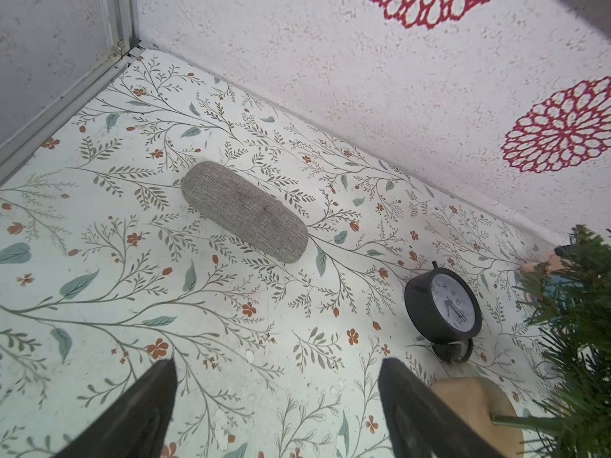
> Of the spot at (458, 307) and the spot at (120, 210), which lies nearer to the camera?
The nearer one is the spot at (120, 210).
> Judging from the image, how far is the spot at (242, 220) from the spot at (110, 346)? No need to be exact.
Best guess: 157mm.
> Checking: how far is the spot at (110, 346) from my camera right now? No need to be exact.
Somewhere near 204mm.
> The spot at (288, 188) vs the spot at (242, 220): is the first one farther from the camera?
yes
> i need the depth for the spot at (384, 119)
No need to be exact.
Somewhere near 486mm.
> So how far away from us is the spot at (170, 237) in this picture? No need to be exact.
267mm or so.
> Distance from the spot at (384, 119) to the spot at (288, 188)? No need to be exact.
246mm
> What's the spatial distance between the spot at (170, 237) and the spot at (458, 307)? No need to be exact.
roughly 353mm
